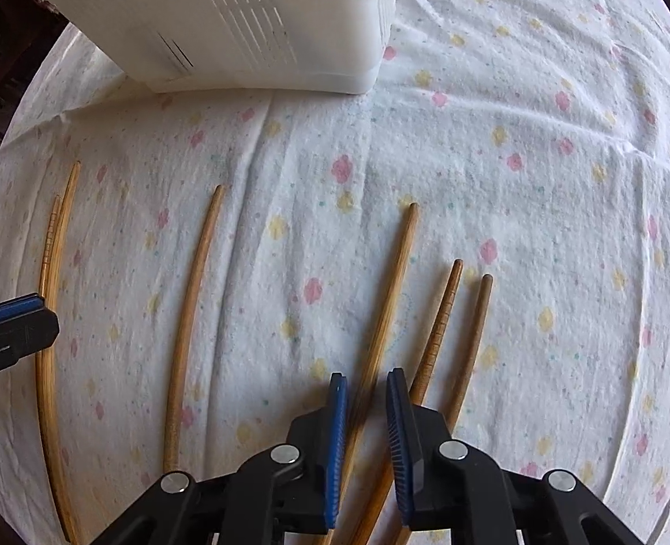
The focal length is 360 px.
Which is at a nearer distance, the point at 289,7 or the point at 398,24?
the point at 289,7

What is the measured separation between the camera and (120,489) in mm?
138

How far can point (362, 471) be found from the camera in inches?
4.77

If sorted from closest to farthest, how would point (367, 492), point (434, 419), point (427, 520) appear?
1. point (427, 520)
2. point (434, 419)
3. point (367, 492)

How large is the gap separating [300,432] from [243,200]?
98mm

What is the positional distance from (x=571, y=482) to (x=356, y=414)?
0.268ft

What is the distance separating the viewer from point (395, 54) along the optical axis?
0.15 metres

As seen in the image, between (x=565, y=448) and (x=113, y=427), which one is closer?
(x=565, y=448)

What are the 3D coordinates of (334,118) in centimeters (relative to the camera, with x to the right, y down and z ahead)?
(-0.1, -6.8, 14.7)

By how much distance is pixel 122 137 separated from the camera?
17.1 cm

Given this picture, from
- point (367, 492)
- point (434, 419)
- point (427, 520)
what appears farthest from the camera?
point (367, 492)

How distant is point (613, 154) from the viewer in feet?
0.40

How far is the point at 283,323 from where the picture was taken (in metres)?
0.14

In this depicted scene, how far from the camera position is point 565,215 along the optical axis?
0.12 metres

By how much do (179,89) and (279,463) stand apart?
186 mm

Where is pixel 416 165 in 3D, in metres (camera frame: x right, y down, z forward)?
(0.032, -0.044, 0.136)

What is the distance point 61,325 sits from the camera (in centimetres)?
16.0

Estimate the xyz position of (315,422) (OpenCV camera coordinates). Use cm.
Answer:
(-0.6, 4.1, 9.2)

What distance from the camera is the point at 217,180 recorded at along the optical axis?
0.15 m

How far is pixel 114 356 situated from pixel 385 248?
13.9cm

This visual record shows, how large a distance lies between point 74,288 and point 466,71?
23.0 centimetres

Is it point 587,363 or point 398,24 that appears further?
point 398,24

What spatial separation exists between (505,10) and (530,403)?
0.20m
